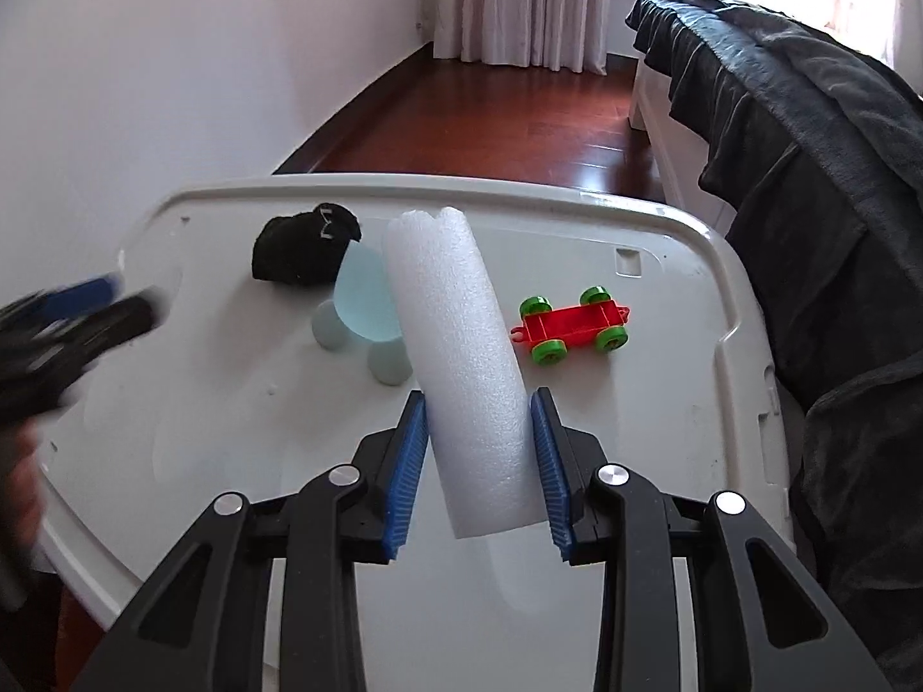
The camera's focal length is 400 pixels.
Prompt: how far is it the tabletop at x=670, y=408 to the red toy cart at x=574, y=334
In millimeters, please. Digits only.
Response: 75

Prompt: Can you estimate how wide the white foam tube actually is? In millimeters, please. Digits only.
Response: 33

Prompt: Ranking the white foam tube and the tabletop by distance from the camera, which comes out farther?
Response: tabletop

